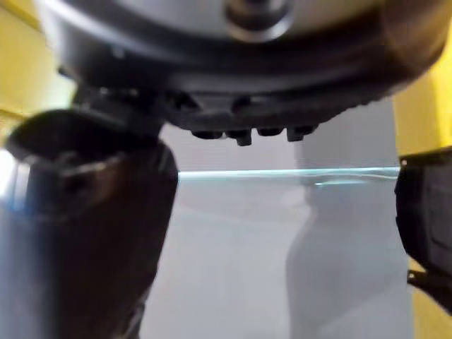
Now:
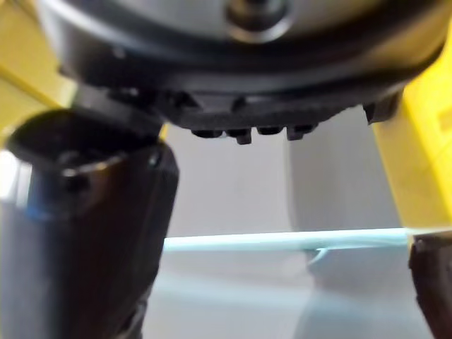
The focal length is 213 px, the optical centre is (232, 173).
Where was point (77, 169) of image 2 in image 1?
on the gripper
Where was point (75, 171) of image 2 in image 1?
on the gripper
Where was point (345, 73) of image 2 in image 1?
on the gripper
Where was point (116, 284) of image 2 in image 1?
on the gripper
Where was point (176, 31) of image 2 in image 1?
on the gripper
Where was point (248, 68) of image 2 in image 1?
on the gripper
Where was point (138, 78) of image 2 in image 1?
on the gripper
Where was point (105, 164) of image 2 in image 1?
on the gripper
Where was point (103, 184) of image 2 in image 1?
on the gripper
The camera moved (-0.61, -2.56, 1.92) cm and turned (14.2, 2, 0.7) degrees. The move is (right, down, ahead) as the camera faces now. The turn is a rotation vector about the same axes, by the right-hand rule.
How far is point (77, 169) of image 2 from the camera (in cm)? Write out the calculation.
Same point in image 1: it moves with the camera, so can't triangulate
Depth: about 4.3 cm
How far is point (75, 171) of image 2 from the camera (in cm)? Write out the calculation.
Same point in image 1: it moves with the camera, so can't triangulate
Depth: about 4.3 cm
